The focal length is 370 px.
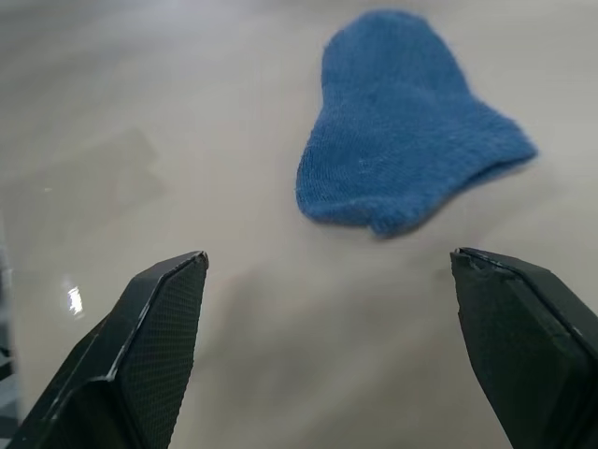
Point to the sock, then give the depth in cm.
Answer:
[402,122], 16.0 cm

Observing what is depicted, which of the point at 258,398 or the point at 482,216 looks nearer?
the point at 258,398

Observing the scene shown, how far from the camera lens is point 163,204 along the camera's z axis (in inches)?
6.31

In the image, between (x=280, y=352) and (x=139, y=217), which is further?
(x=139, y=217)

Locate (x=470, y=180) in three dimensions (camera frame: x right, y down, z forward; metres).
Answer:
(0.068, -0.017, 0.141)

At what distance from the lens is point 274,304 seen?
0.123 m

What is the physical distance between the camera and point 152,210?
6.25 inches

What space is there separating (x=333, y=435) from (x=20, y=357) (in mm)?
109

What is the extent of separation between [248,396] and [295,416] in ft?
0.048

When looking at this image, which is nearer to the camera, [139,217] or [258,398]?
[258,398]

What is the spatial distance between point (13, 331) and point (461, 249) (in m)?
0.153

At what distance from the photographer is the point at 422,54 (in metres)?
0.188

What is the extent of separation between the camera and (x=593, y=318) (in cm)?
6.3

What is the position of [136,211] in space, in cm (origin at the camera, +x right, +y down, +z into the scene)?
(-6.8, -0.6, 16.0)

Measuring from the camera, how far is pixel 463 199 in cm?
13.6

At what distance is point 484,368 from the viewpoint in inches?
3.15

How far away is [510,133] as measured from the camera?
15.1cm
